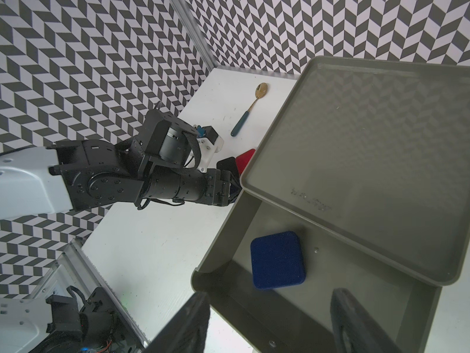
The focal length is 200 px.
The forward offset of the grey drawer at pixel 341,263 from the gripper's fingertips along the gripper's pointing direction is 9.7 centimetres.
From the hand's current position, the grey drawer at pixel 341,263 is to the right.
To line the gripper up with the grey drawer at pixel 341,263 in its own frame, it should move 8.7 centimetres to the right and 8.1 centimetres down.
